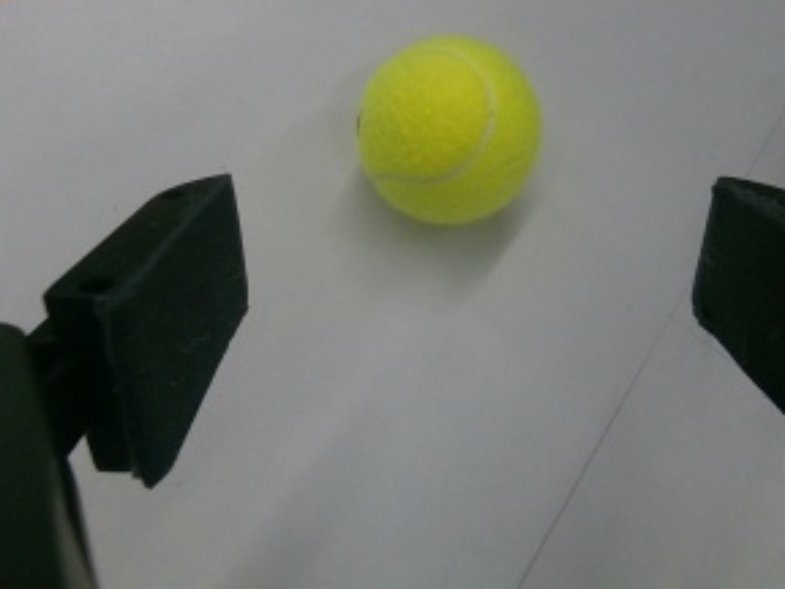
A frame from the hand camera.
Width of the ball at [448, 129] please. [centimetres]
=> 6.3
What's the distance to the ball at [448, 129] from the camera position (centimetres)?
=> 18.6
